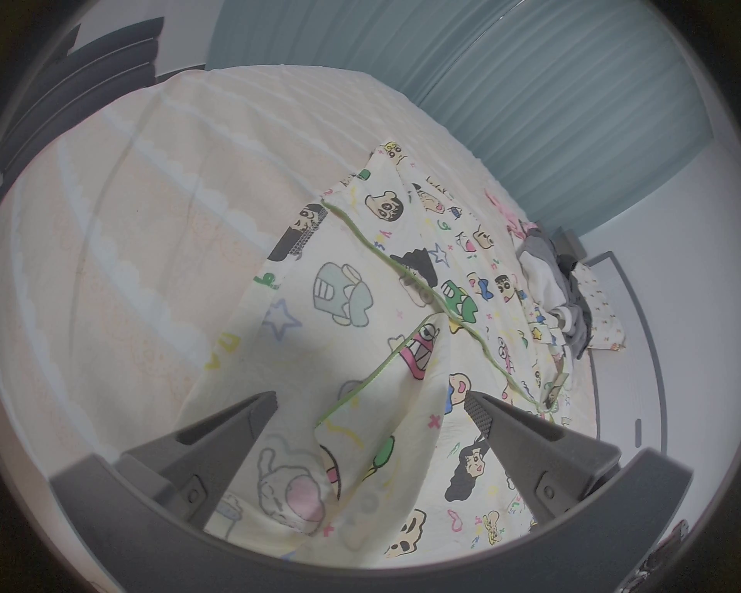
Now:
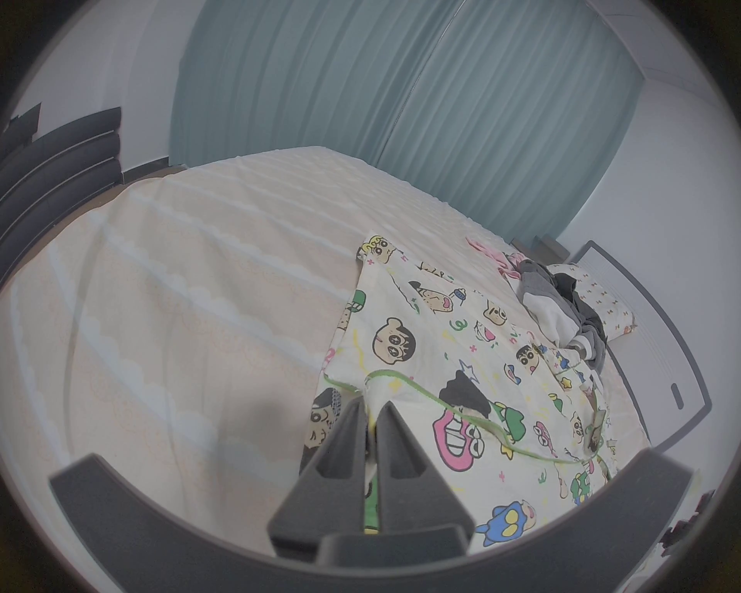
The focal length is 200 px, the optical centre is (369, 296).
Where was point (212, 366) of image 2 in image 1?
[238, 172]
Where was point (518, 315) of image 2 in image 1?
[510, 263]
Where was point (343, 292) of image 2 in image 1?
[352, 167]
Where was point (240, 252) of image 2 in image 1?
[276, 122]
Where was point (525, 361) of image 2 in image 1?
[501, 289]
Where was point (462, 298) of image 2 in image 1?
[457, 215]
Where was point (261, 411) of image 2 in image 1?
[264, 202]
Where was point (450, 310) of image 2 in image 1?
[440, 212]
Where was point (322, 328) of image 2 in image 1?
[327, 177]
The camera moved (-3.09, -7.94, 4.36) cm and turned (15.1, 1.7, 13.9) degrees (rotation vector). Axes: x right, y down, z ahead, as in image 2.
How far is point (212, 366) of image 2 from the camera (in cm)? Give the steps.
In image 1: (238, 172)
Lens distortion: too large to triangulate
Depth by eye ≈ 10.0 cm
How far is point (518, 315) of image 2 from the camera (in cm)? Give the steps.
In image 1: (510, 263)
Lens distortion: too large to triangulate
Depth by eye ≈ 35.1 cm
